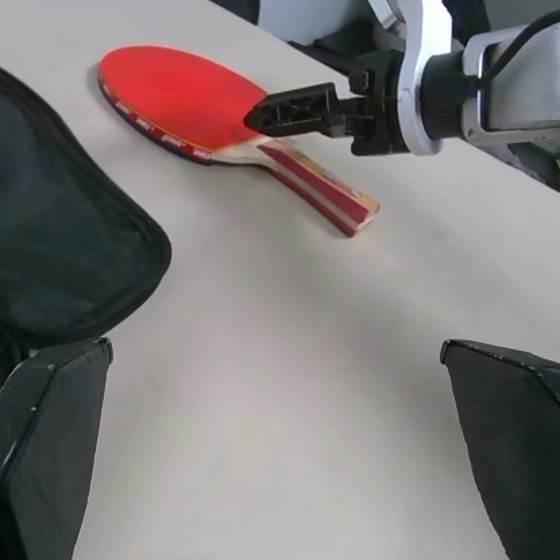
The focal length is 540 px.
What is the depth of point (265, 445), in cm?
23.6
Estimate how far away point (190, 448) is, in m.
0.223
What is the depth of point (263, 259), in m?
0.324
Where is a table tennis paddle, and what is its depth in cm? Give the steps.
Pixel: (185, 100)
Opposite edges: (101, 60), (336, 178)
Span in the image = √((336 − 101)² + (178 − 60)²) = 263 px
True span ≈ 19.8 cm
Distance from the camera = focal length × true span / span in the image = 540 × 19.8 / 263 = 40.7 cm
